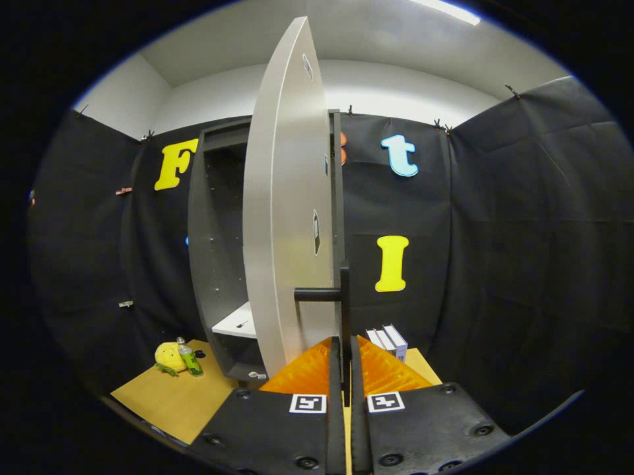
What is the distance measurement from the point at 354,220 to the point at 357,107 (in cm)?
75.4

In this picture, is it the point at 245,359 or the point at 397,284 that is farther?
the point at 397,284

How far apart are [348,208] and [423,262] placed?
496mm

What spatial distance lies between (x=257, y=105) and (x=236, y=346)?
749 millimetres

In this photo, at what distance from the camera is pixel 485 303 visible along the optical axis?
72.8cm

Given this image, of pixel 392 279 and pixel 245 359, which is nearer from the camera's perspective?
pixel 245 359

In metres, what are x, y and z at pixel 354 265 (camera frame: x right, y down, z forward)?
(0.172, 0.149, 0.986)

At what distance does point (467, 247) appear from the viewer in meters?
0.889

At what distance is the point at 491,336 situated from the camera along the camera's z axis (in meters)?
0.637

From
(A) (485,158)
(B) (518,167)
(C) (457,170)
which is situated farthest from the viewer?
(C) (457,170)

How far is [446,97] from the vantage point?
100.5 centimetres

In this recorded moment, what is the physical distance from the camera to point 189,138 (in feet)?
2.868

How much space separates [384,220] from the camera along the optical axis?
3.212 ft

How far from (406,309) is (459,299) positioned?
30.2 cm

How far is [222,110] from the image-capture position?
959mm

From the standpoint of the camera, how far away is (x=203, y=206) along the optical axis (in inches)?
21.03

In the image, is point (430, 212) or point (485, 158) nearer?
point (485, 158)

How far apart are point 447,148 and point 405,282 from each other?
2.981ft

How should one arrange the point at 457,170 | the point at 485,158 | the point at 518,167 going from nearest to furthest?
1. the point at 518,167
2. the point at 485,158
3. the point at 457,170

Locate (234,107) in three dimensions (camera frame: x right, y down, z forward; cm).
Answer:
(-50.3, -85.0, 96.2)

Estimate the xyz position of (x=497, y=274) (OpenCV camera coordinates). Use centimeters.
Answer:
(76.3, 17.7, 67.4)

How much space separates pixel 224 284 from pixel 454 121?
1.587m

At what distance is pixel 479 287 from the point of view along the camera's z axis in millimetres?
783
